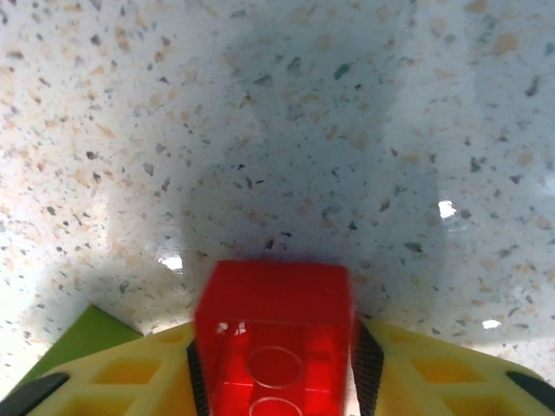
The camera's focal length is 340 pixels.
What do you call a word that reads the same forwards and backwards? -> A palindrome
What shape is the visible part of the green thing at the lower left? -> It has straight edges that meet at an angular corner.
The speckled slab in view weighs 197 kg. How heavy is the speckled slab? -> The speckled slab weighs 197 kg.
If I'm looking through this camera, how far away is point 107,199 (m)? Tell me briefly. -> That's 0.08 meters.
How far from the camera would you say the red brick seen at 273,333 is (m)? Tell me briefly. -> It's roughly 0.07 meters from the lens.
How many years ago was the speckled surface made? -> Can't tell from the photo.
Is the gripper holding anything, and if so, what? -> Yes, there is a red block between its yellow fingers.
